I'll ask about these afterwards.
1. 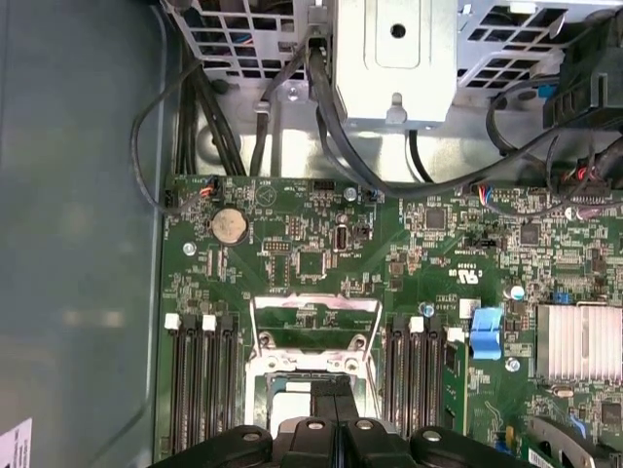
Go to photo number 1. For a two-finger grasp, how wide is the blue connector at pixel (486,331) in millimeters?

18 millimeters.

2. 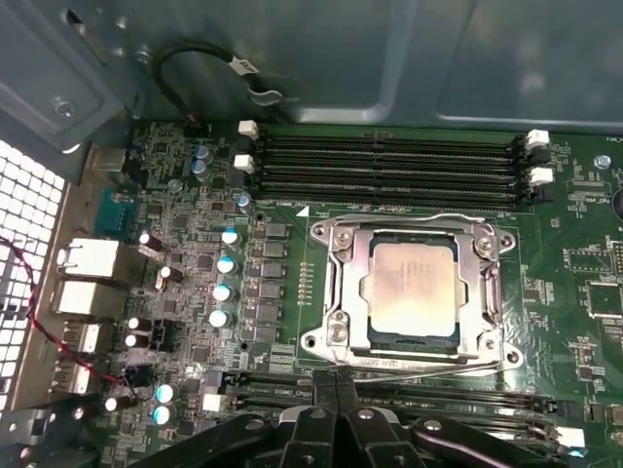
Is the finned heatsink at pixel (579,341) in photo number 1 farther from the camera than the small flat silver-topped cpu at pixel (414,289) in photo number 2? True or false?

True.

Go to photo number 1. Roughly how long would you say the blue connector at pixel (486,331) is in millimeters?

30 millimeters.

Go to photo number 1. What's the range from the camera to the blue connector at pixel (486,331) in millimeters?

226 millimeters.

